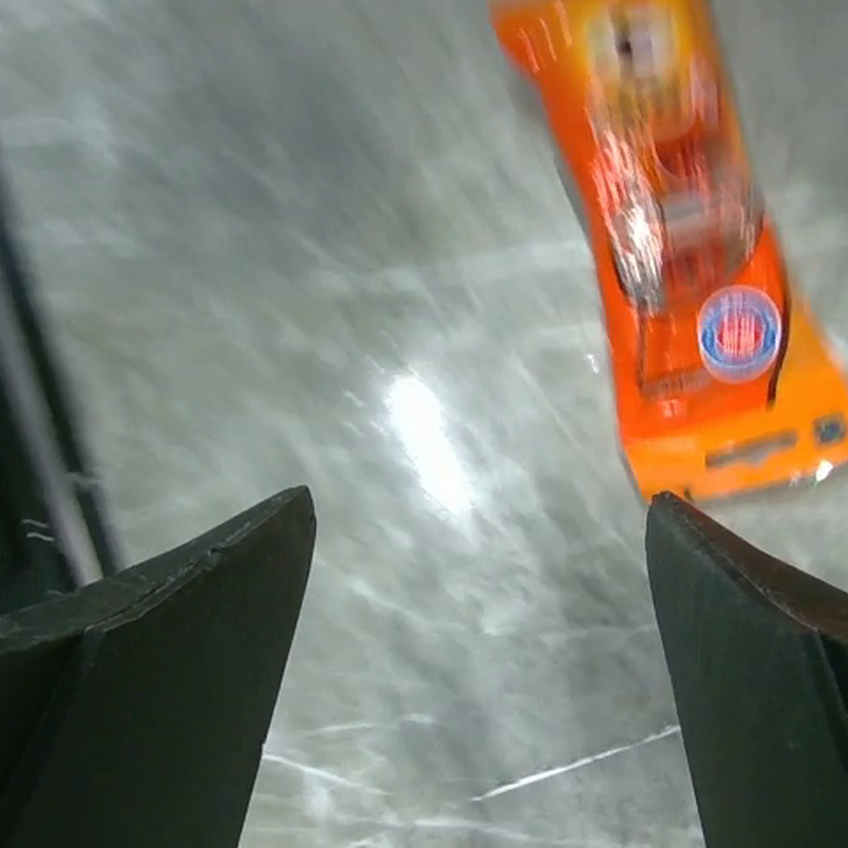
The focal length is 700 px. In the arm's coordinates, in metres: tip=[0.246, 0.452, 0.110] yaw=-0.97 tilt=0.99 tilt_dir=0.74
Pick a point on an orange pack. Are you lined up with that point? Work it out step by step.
Orange pack: pixel (735, 401)
Where the gripper would land, going straight down: (547, 498)
Gap right in the image: about 0.063 m
Gap up in the image: about 0.030 m
Image right, in the arm's axes = (cos(yaw), sin(yaw)) = (cos(-0.97), sin(-0.97)) = (0.565, -0.825)
Image up, in the arm's axes = (-sin(yaw), cos(yaw)) = (0.825, 0.565)
Move = gap right * image right + gap up * image up = 0.063 * (0.565, -0.825) + 0.030 * (0.825, 0.565) = (0.060, -0.035) m
New position = tip + move = (0.246, 0.452) + (0.060, -0.035) = (0.306, 0.417) m
Distance to move = sqrt(0.060^2 + (-0.035)^2) = 0.069 m
Lined up (within 0.02 m)? 0.069 >= 0.02, so no
